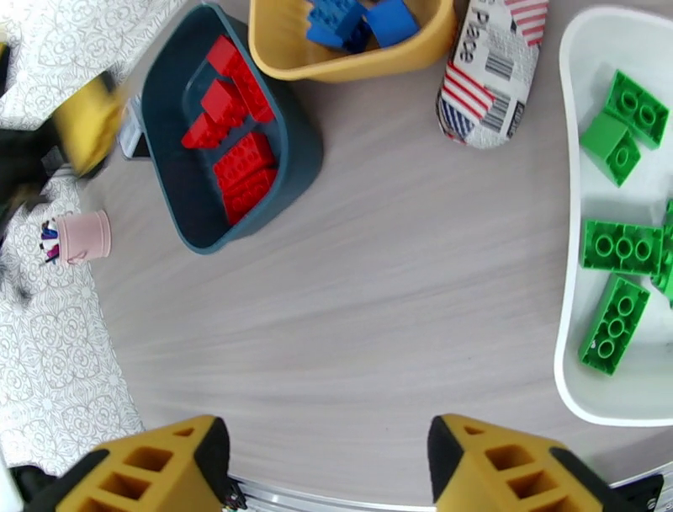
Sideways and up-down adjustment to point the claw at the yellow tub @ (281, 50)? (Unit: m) 0.046 metres left and 0.122 metres up should do it.
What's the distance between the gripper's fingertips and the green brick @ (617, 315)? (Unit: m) The green brick @ (617, 315) is 0.200 metres away.
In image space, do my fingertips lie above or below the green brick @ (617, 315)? In the 2D image, the fingertips are below the green brick @ (617, 315).
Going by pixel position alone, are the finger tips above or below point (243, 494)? The finger tips appear above point (243, 494) in the image.
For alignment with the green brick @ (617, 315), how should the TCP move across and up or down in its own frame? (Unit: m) The alignment correction needed for the green brick @ (617, 315) in gripper coordinates is 0.183 metres right and 0.025 metres down.
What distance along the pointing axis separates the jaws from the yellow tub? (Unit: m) 0.249 metres or so.
